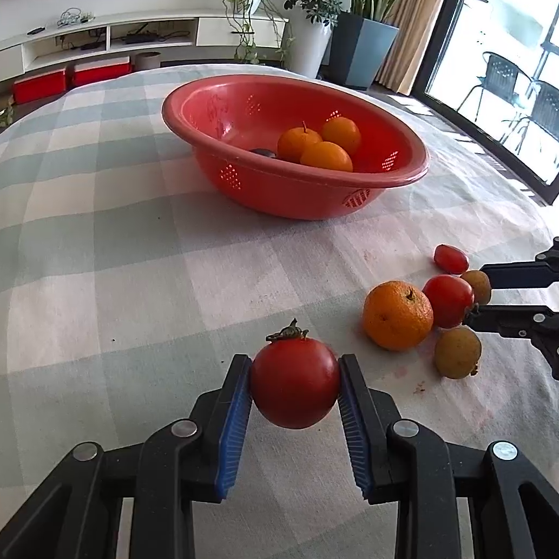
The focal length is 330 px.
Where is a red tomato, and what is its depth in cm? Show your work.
Position in the image: (295, 388)
Endpoints: (263, 416), (323, 343)
Span in the image = √((323 − 263)² + (416 − 343)²) = 94 px
Actual span ≈ 3.2 cm
Depth = focal length × actual span ÷ span in the image = 330 × 3.2 ÷ 94 = 11.2 cm
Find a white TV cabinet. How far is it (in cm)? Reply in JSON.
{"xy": [114, 42], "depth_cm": 134.0}
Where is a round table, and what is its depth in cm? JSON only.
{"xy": [98, 236], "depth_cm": 17.9}
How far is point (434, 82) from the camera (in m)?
2.266
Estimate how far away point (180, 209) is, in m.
0.210
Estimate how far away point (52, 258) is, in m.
0.159
